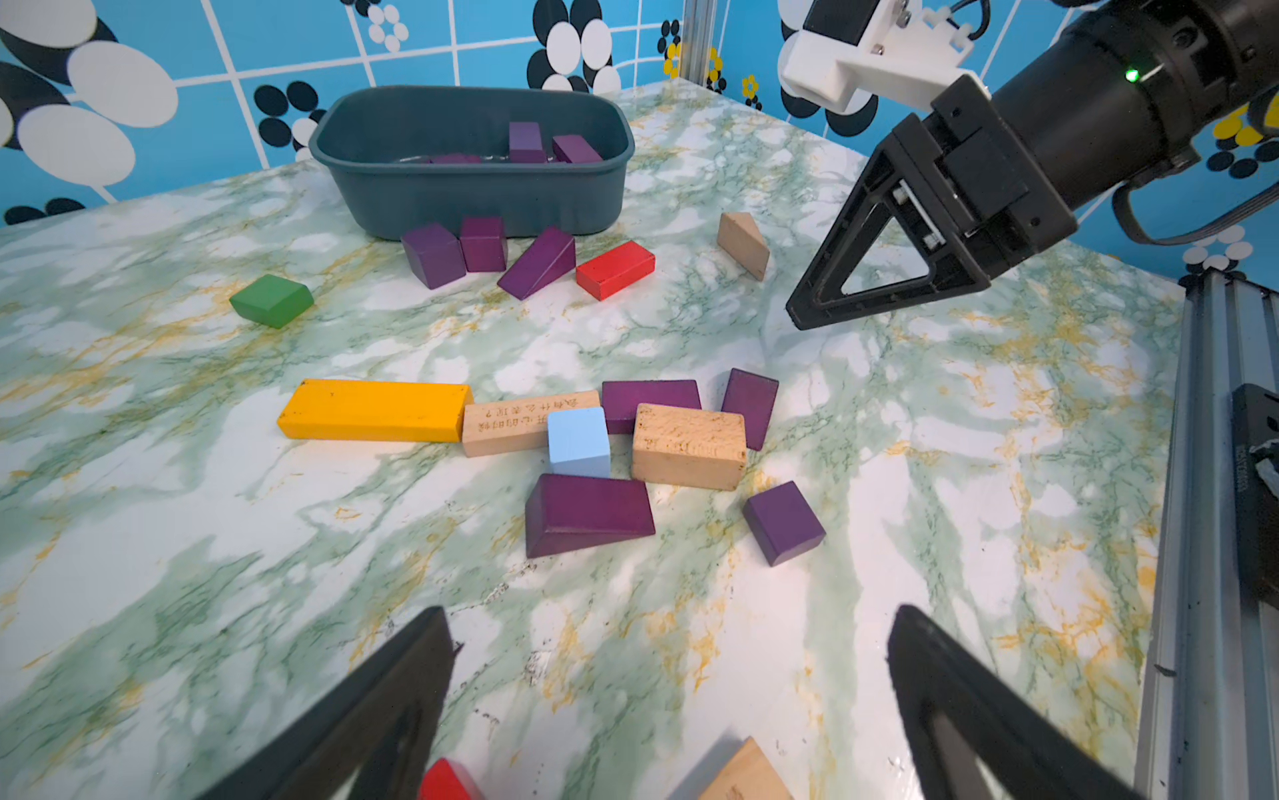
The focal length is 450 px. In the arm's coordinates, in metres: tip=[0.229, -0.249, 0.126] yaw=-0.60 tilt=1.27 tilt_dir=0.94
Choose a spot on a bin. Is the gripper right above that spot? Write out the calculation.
Bin: pixel (477, 191)
Going straight down, the gripper lands at: (633, 737)
Gap right in the picture: about -0.137 m
Gap up in the picture: about 0.305 m
Picture right, in the arm's axes = (cos(yaw), sin(yaw)) = (cos(-0.60), sin(-0.60)) = (0.825, -0.565)
Picture up, in the arm's axes = (-sin(yaw), cos(yaw)) = (0.565, 0.825)
Move = gap right * picture right + gap up * picture up = -0.137 * (0.825, -0.565) + 0.305 * (0.565, 0.825) = (0.059, 0.329) m
New position = tip + move = (0.229, -0.249) + (0.059, 0.329) = (0.288, 0.080) m
Distance to move = sqrt(0.059^2 + 0.329^2) = 0.334 m
Lined up (within 0.02 m)? 0.334 >= 0.02, so no
